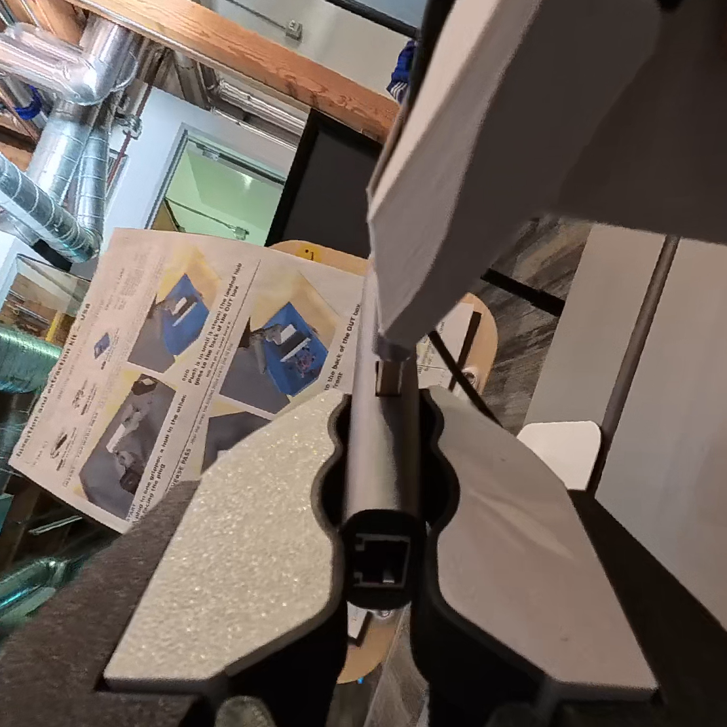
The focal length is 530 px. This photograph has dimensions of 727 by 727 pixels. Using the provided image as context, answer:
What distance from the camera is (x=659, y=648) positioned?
0.202 ft

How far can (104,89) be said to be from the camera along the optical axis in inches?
122.47

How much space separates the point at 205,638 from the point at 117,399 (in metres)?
0.496

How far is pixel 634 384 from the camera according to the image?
1.434ft

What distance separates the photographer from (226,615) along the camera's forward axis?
0.221 feet

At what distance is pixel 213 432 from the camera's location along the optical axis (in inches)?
18.12

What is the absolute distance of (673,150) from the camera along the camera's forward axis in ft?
0.221

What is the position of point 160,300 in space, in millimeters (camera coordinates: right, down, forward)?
(-194, -54, 532)

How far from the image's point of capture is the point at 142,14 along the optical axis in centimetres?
287.5

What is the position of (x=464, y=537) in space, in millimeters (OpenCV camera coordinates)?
(16, 28, 80)

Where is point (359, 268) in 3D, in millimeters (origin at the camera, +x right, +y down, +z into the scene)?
(-2, -77, 478)

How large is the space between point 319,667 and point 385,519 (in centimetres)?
2.3

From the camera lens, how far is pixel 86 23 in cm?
354.8

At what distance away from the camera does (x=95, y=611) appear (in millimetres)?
68
